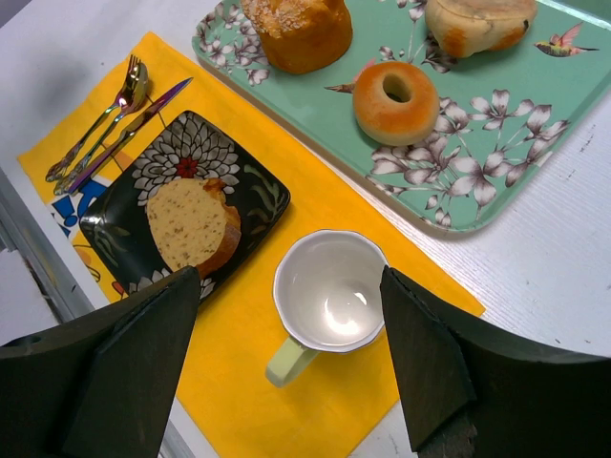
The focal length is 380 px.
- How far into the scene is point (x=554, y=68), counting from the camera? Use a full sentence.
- Measured from the camera, point (x=554, y=68) is 38.3 centimeters away.
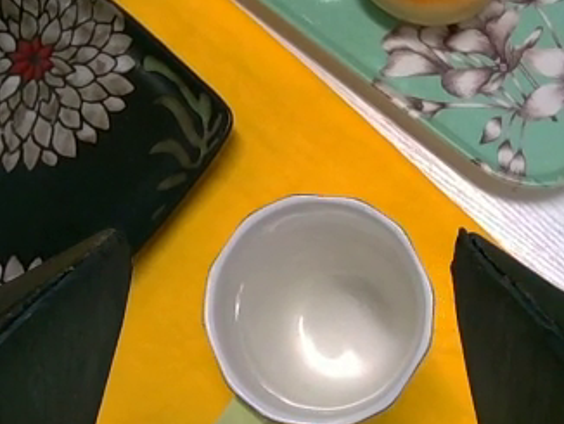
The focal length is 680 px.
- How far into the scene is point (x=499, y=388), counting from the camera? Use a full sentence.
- Measured from the camera, point (x=499, y=388) is 11.6 centimeters away.
